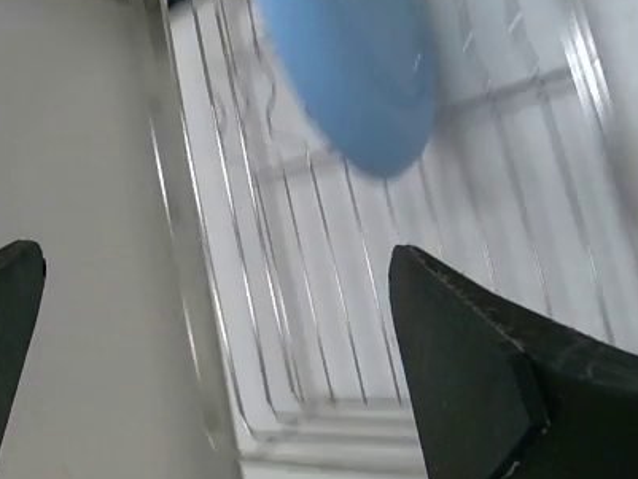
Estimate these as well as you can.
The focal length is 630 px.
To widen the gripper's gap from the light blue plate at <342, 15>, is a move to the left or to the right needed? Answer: left
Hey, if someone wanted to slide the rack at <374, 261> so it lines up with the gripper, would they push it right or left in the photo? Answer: left
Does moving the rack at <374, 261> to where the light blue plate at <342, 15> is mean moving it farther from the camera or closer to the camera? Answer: closer
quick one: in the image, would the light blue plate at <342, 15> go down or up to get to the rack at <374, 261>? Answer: down
